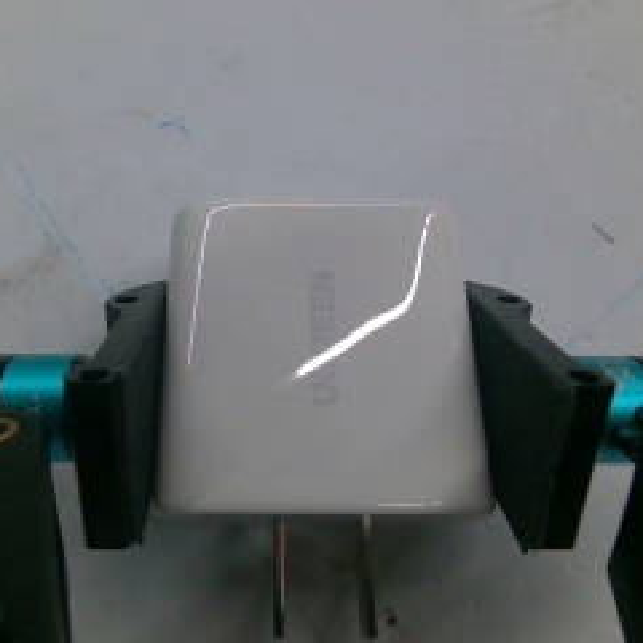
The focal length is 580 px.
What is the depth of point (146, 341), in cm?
8.0
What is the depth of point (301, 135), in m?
0.133
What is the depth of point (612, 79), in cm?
13.6
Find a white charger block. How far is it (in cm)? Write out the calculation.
Pixel: (320, 408)
Edge pixels: (324, 204), (324, 513)
Apparent span = 513 - 204 = 309 px
True span ≈ 4.7 cm
Depth = focal length × true span / apparent span = 580 × 4.7 / 309 = 8.8 cm
